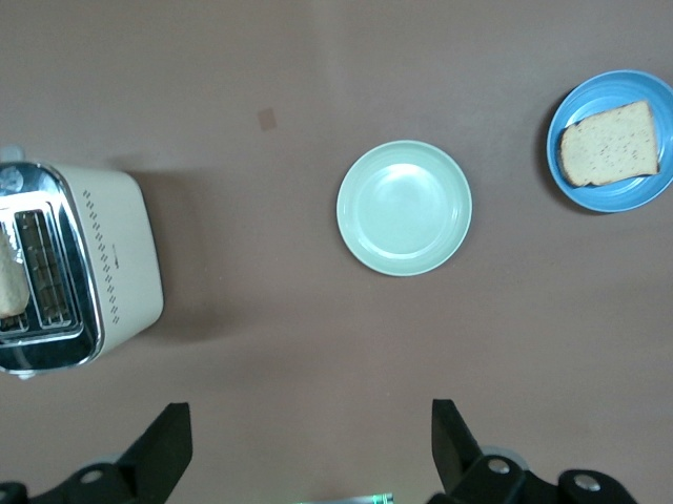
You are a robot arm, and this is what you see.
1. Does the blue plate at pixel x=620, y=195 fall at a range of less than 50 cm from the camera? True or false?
False
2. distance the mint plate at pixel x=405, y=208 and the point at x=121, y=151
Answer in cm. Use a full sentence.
In the real scene, the mint plate at pixel x=405, y=208 and the point at x=121, y=151 are separated by 44.5 cm, point to point.
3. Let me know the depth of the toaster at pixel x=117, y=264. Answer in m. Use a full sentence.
In camera coordinates, the toaster at pixel x=117, y=264 has a depth of 0.520 m.
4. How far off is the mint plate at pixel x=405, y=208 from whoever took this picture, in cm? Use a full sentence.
The camera is separated from the mint plate at pixel x=405, y=208 by 61.6 cm.
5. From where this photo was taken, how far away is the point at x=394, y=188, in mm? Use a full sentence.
The z-distance from the camera to the point at x=394, y=188 is 613 mm.
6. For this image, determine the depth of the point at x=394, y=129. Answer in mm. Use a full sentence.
Looking through the camera, the point at x=394, y=129 is about 608 mm away.
